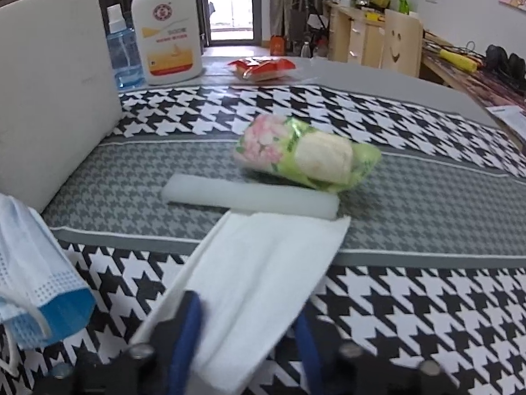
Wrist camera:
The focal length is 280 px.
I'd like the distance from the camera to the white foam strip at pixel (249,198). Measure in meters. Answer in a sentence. The white foam strip at pixel (249,198) is at a depth of 0.164 m.
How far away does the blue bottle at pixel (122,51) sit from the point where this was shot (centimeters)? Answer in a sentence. The camera sees the blue bottle at pixel (122,51) at a depth of 29.5 cm.
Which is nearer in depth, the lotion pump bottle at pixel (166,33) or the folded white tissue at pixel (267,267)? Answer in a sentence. In the comparison between the lotion pump bottle at pixel (166,33) and the folded white tissue at pixel (267,267), the closer to the camera is the folded white tissue.
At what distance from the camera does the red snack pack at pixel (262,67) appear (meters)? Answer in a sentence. From the viewpoint of this photo, the red snack pack at pixel (262,67) is 0.287 m away.
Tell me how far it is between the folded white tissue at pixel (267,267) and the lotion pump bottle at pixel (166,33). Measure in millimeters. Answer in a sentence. The distance from the folded white tissue at pixel (267,267) to the lotion pump bottle at pixel (166,33) is 305 mm.
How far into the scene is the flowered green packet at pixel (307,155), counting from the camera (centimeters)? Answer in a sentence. The camera is separated from the flowered green packet at pixel (307,155) by 14.4 cm.
